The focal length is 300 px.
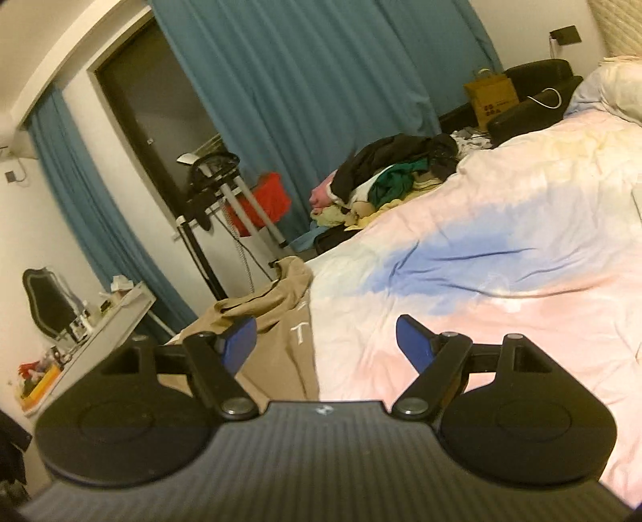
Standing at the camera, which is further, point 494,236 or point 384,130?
point 384,130

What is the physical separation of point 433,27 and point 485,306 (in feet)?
6.933

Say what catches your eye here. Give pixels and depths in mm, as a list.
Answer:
- blue curtains [301,80]: 1663 mm

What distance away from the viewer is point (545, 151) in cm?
48.1

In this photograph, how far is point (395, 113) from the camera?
172.4 centimetres

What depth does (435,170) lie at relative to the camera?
116.3cm

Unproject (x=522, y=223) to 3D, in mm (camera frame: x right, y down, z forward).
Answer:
(320, -47, 409)

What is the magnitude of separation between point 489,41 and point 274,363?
2376 millimetres

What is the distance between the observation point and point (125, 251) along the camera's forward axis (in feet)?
6.584

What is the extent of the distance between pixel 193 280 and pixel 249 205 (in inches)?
44.80

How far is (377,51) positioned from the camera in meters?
1.609

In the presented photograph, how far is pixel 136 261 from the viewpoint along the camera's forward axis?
79.45 inches

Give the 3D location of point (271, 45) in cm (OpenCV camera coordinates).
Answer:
(-36.1, -136.8, 160.6)

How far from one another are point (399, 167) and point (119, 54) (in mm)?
2421

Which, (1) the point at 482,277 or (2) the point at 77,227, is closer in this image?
(1) the point at 482,277

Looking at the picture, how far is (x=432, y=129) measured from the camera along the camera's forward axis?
1.721 metres

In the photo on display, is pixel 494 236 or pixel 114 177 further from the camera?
pixel 114 177

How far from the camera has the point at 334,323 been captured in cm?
48.4
